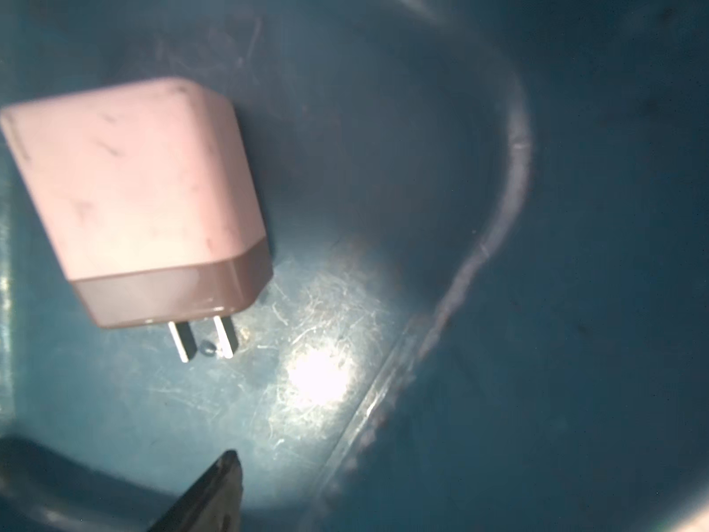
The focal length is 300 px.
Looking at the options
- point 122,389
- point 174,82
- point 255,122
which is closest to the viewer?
point 174,82

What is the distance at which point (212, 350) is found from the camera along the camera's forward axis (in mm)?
125

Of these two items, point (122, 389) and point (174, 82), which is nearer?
point (174, 82)

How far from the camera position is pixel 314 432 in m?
0.142

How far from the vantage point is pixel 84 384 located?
4.93 inches

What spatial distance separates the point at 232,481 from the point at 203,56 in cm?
11.4

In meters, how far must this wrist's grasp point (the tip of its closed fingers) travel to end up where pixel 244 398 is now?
0.064

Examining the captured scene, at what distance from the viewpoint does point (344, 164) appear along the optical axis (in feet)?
0.330

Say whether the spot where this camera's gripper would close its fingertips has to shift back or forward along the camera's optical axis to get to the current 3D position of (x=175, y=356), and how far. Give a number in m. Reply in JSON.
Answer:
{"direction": "forward", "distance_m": 0.031}

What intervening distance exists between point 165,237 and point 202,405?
84 millimetres

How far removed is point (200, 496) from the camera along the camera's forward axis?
70 mm

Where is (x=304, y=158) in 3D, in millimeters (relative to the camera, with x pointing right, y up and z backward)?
(-17, 33, -100)

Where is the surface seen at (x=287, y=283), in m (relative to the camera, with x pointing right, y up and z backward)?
(-0.027, -0.007, -0.119)

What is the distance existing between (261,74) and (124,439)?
0.160m

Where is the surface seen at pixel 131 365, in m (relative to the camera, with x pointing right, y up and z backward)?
(-0.095, -0.040, -0.124)

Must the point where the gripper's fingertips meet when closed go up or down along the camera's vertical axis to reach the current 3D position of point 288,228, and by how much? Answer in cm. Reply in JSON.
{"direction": "up", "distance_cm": 6.7}

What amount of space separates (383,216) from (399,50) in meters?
0.047

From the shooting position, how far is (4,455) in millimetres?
133

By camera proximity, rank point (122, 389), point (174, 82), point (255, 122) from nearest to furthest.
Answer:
1. point (174, 82)
2. point (255, 122)
3. point (122, 389)

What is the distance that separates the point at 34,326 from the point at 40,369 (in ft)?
0.067

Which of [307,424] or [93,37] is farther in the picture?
[307,424]

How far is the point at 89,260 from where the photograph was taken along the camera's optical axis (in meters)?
0.087

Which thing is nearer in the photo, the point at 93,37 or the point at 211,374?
the point at 93,37

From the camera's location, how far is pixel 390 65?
0.295 ft

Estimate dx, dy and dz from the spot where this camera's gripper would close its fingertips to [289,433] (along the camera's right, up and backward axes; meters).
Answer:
(-0.031, -0.022, -0.048)

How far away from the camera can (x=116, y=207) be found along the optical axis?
0.268 ft

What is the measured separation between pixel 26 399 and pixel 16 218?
0.079m
